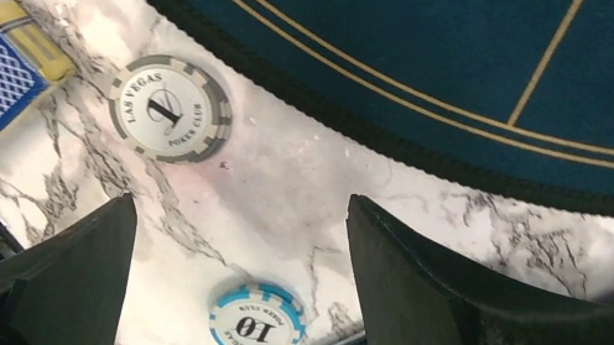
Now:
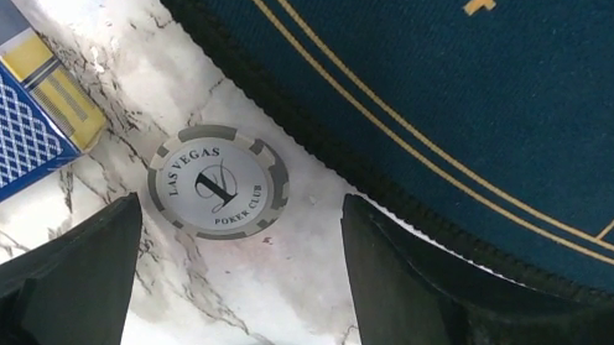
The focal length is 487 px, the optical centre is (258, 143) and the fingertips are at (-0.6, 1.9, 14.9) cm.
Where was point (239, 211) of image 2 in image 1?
[186, 130]
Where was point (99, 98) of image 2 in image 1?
[67, 48]
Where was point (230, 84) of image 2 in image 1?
[165, 20]
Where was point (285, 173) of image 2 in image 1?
[222, 95]
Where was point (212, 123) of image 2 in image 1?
[153, 54]
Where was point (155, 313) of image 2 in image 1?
[142, 251]
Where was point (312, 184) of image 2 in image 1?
[249, 105]
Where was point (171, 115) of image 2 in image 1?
[124, 56]
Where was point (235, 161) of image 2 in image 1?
[175, 83]
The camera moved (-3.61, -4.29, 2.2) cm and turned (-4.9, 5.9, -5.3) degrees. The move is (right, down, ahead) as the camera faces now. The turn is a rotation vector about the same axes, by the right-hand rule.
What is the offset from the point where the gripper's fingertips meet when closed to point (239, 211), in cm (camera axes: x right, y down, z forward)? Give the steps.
Same point in image 1: (186, 130)
Lens distortion: small
Without the rotation = (186, 130) rotated by (4.9, -5.9, 5.3) degrees = (137, 78)
Parallax in y = 78 - 211 = -133 px
Pixels from centre = 78 - 143 = -65 px
Depth = (focal length * move down - pixels from centre * move ahead) / parallax = (487 * (-4.29) - (-65) * 2.2) / (-133) = (-2089.23 - (-143)) / (-133) = -1946.23 / (-133) = 14.6 cm
Right of the camera = (x - centre x) * depth / focal length = (239 - 258) * 14.6 / 487 = -0.6 cm
Down from the camera = (y - centre y) * depth / focal length = (211 - 143) * 14.6 / 487 = 2.0 cm
From the fingertips = (right, down, depth) - fingertips = (-0.6, 2.0, 14.6) - (-0.6, 1.9, 14.9) = (0.0, 0.1, -0.3) cm
Would closing now pinch that exact spot? yes
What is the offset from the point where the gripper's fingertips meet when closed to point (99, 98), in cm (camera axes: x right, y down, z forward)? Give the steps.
Same point in image 1: (67, 48)
Lens distortion: small
Without the rotation = (67, 48) rotated by (4.9, -5.9, 5.3) degrees = (14, -23)
Parallax in y = -23 - 98 = -121 px
Pixels from centre = -23 - 143 = -166 px
Depth = (focal length * move down - pixels from centre * move ahead) / parallax = (487 * (-4.29) - (-166) * 2.2) / (-121) = (-2089.23 - (-365.2)) / (-121) = -1724.03 / (-121) = 14.2 cm
Right of the camera = (x - centre x) * depth / focal length = (99 - 258) * 14.2 / 487 = -4.6 cm
Down from the camera = (y - centre y) * depth / focal length = (98 - 143) * 14.2 / 487 = -1.3 cm
From the fingertips = (right, down, depth) - fingertips = (-4.6, -1.3, 14.2) - (-0.6, 1.9, 14.9) = (-4.0, -3.2, -0.7) cm
Would closing now pinch that exact spot? no
